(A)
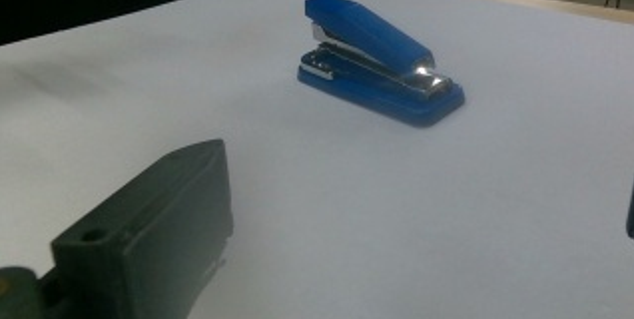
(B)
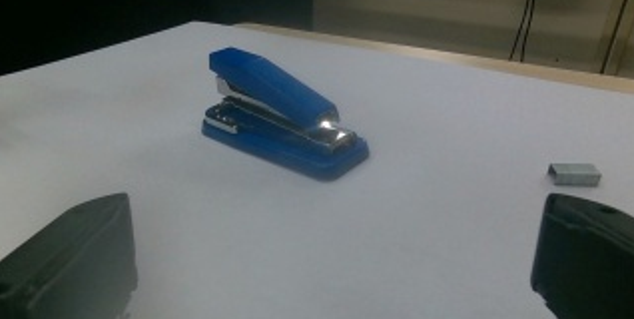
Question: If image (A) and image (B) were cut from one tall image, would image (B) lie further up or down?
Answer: Up.

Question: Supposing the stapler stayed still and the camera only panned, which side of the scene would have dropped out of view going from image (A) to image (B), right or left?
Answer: Left.

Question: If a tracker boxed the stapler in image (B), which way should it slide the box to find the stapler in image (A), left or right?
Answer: Right.

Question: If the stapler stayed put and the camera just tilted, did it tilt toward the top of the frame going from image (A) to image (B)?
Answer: Yes.

